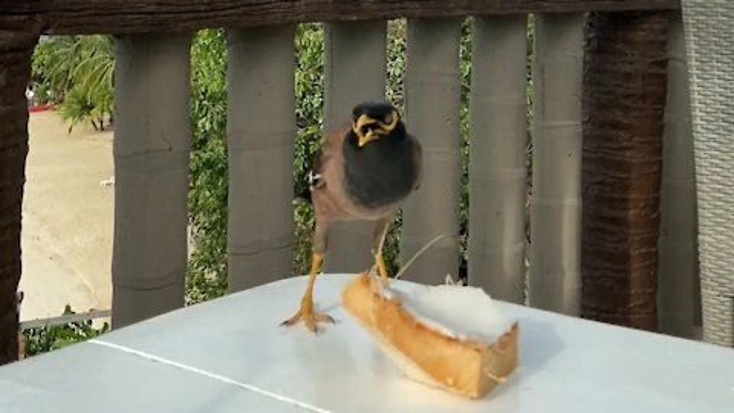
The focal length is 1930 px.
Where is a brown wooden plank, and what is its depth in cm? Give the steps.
Location: (621, 165)
Endpoints: (618, 321), (627, 13)
Span in the image = √((627 - 618)² + (321 - 13)²) = 308 px
True span ≈ 58.4 cm
Distance from the camera = focal length · true span / span in the image = 1930 · 58.4 / 308 = 365.9 cm
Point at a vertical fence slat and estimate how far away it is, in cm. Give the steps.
Location: (679, 202)
Endpoints: (676, 13), (679, 334)
Span in the image = √((679 - 676)² + (334 - 13)²) = 321 px
True span ≈ 63.7 cm
Distance from the camera = focal length · true span / span in the image = 1930 · 63.7 / 321 = 383.0 cm
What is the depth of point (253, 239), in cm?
282.8
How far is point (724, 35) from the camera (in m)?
2.873
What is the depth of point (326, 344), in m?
2.039
